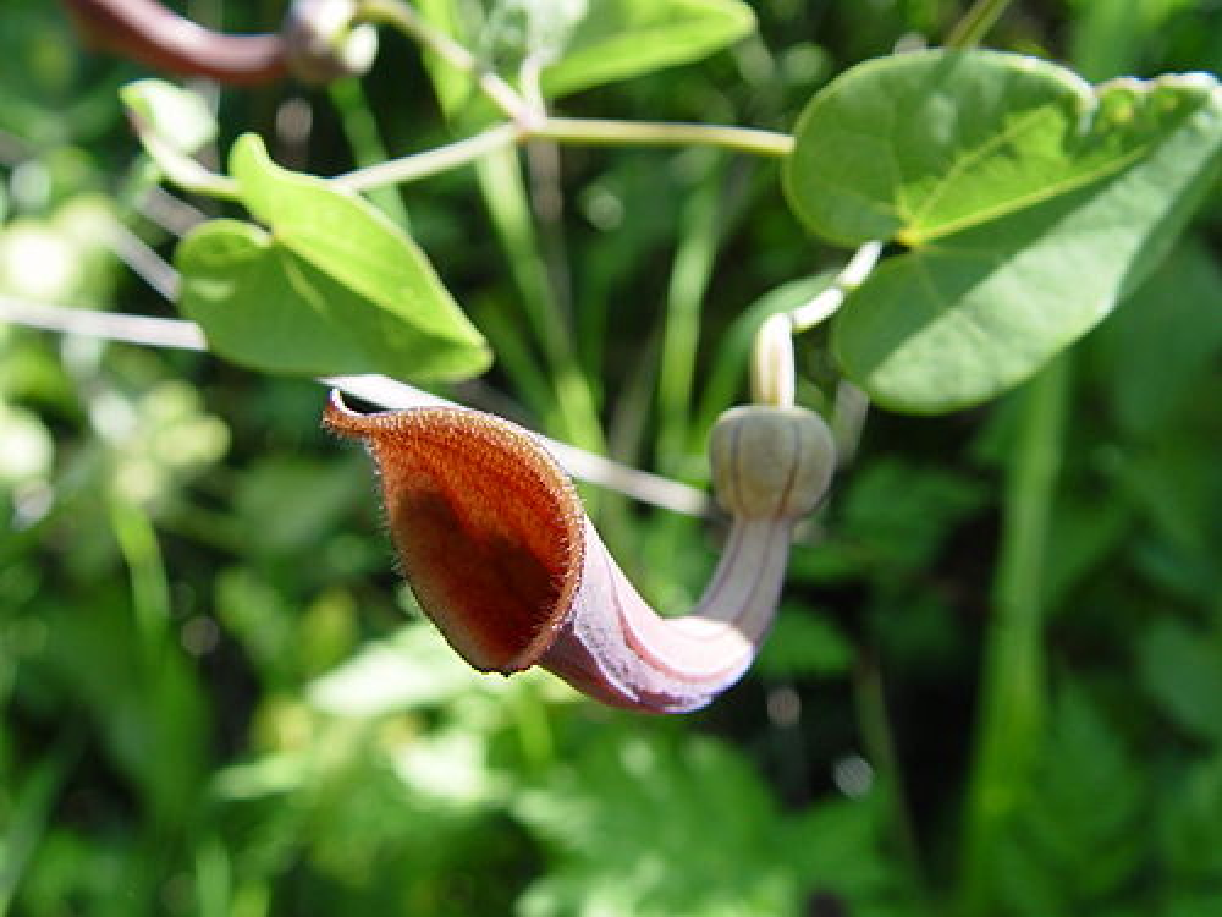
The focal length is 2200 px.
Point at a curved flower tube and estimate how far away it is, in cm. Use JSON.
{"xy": [563, 568], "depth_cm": 11.7}
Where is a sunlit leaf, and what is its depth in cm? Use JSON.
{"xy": [321, 284], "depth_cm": 15.6}
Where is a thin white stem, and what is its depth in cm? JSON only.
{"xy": [663, 135], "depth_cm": 16.7}
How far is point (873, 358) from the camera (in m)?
0.15
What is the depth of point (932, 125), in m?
0.15
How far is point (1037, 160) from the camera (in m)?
0.15
